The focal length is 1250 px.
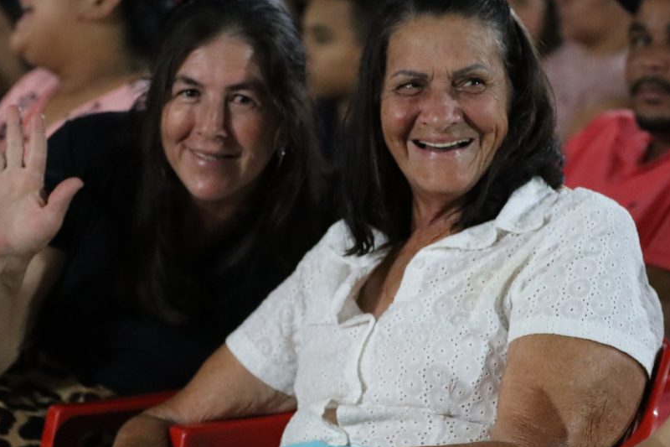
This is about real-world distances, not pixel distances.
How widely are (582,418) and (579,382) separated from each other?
0.18 feet

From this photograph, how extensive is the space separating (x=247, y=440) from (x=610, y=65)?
254cm

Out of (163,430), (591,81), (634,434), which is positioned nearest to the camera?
(634,434)

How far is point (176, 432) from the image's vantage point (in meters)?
2.32

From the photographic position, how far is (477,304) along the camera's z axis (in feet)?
6.56

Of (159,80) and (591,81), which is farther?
(591,81)

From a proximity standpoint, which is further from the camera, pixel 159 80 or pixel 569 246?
pixel 159 80

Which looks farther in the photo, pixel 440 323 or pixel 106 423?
pixel 106 423

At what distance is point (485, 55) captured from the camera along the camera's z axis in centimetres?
209

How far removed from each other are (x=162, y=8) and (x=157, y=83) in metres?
0.94

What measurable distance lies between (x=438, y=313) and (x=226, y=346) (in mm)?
535

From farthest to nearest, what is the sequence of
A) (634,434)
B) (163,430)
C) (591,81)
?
(591,81) → (163,430) → (634,434)

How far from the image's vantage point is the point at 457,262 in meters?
2.07

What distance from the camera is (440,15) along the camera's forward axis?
2115 millimetres

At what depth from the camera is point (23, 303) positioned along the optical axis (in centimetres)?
253

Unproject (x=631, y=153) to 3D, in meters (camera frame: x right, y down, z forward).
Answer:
(0.73, -0.17, 3.10)

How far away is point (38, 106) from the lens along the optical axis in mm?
3653

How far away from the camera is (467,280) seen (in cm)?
203

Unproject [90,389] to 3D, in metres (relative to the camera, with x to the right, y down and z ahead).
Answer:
(-0.51, 0.35, 2.58)

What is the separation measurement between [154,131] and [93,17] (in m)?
1.03

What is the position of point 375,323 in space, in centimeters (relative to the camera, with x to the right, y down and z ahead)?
(7, 17, 213)

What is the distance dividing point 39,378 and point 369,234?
801mm

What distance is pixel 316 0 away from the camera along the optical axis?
471 centimetres
